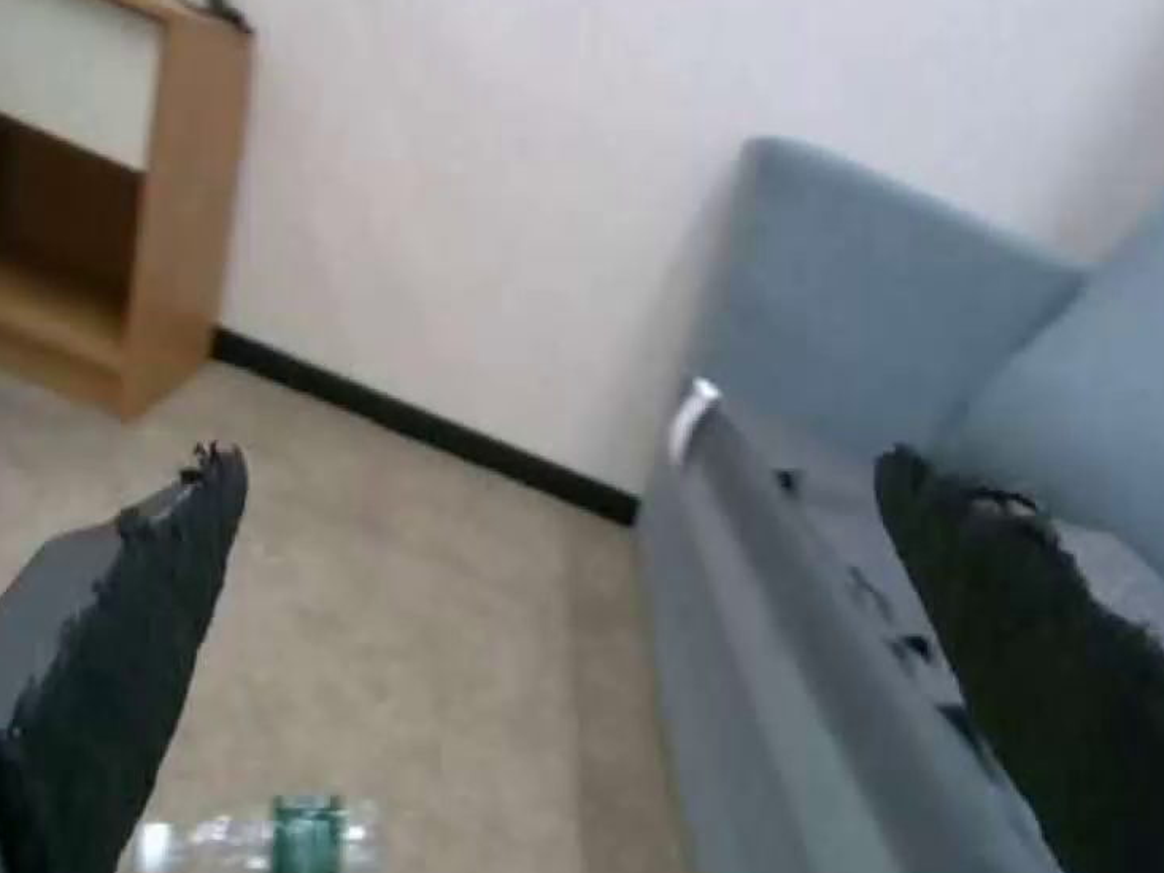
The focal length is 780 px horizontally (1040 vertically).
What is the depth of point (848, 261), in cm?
117.6
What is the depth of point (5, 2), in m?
0.957
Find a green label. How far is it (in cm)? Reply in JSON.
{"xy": [308, 824], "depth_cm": 59.4}
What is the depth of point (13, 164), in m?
1.306
